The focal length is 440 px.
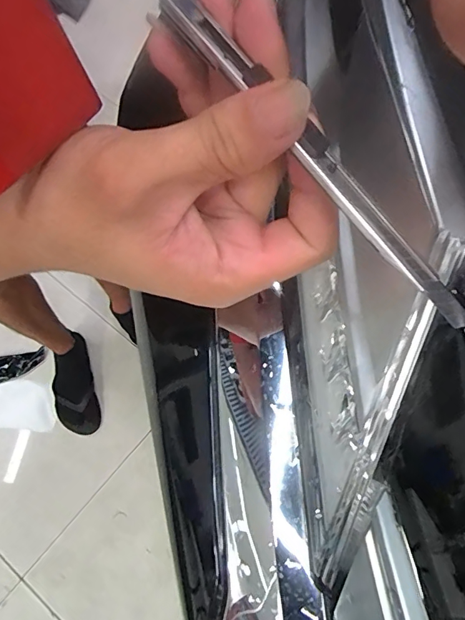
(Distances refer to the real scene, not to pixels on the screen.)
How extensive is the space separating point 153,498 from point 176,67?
1076 mm

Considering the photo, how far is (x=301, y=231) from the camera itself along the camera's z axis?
0.565ft

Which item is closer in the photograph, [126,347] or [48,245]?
[48,245]

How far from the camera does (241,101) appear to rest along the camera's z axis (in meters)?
0.141

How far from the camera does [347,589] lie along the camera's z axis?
0.196 metres

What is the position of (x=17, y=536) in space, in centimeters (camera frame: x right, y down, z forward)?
(-50.3, 53.0, 98.2)

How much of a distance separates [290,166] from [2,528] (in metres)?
1.163

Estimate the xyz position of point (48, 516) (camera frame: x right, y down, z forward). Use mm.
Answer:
(-428, 481, 985)

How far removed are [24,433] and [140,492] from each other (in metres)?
0.341

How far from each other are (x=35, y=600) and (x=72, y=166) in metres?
1.174

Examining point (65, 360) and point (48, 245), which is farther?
point (65, 360)

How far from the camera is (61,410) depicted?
3.726 feet

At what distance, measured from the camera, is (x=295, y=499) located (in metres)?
0.219

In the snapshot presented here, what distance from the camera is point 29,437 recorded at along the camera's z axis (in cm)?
109.9

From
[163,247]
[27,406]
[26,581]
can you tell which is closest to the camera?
[163,247]

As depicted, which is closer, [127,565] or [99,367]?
[127,565]

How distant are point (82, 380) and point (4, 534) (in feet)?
1.341

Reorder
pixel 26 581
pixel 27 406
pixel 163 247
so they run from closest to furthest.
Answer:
1. pixel 163 247
2. pixel 26 581
3. pixel 27 406

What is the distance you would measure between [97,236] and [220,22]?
8.4 centimetres

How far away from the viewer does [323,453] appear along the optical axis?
0.214 metres

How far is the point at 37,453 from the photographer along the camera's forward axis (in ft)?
3.546

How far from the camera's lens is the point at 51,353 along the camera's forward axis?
1199 millimetres

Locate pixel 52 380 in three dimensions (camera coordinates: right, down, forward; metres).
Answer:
(-0.491, 0.194, 1.176)
